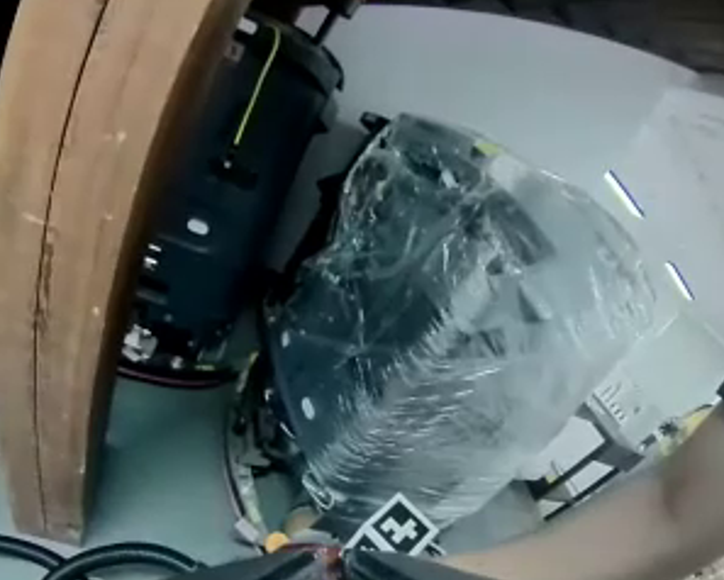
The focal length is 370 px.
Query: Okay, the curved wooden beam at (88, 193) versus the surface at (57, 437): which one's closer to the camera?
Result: curved wooden beam at (88, 193)
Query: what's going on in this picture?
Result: a dark bulky object wrapped in clear plastic sits beside a similar unwrapped one, with a thick piece of wood on the left and a black and white marker near the bottom.
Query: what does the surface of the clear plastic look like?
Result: it's shiny and wrinkled, with lots of creases catching the light.
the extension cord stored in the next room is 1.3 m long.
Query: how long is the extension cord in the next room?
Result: it's 1.3 m long.
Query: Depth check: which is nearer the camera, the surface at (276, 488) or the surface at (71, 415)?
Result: surface at (71, 415)
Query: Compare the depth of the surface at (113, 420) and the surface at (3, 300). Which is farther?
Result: surface at (113, 420)
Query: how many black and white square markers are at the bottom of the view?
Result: just one
